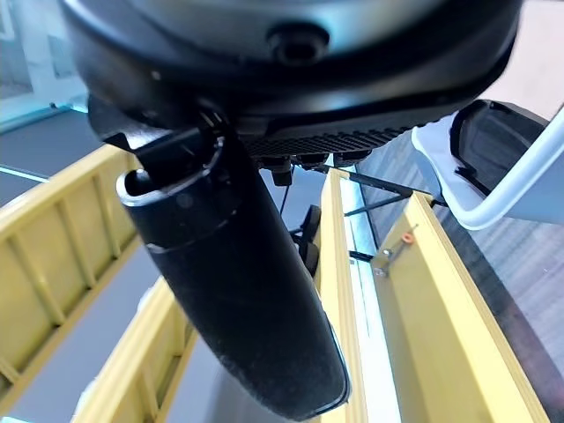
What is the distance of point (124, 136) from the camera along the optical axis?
0.202 feet

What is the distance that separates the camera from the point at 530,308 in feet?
2.444

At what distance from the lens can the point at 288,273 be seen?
0.076 m

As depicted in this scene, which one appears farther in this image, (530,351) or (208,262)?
(530,351)

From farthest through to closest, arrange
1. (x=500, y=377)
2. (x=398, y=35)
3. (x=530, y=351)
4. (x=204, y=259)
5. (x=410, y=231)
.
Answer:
1. (x=410, y=231)
2. (x=530, y=351)
3. (x=500, y=377)
4. (x=204, y=259)
5. (x=398, y=35)

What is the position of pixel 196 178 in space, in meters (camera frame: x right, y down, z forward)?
(-0.020, -0.010, 0.061)

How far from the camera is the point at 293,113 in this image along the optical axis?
0.199 ft

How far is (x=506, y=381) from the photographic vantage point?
0.568m

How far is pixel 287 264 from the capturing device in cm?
7.7

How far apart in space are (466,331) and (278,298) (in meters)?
0.841

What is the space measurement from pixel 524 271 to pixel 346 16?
3.398 feet

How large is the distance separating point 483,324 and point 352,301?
334 mm

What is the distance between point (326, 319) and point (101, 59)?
0.318 feet

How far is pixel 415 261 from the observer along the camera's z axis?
3.309 ft

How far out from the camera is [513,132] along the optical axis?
1.545 ft

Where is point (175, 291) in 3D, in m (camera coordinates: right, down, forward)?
(-0.030, 0.019, 0.074)

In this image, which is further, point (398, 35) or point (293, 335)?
point (293, 335)

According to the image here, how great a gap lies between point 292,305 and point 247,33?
2.58 inches

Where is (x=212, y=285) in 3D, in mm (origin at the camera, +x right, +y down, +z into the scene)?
(-19, 17, 70)

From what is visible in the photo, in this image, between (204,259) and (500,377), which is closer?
(204,259)

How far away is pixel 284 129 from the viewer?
0.065 meters

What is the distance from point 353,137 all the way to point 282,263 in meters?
0.045

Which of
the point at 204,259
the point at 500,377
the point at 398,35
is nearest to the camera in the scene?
the point at 398,35
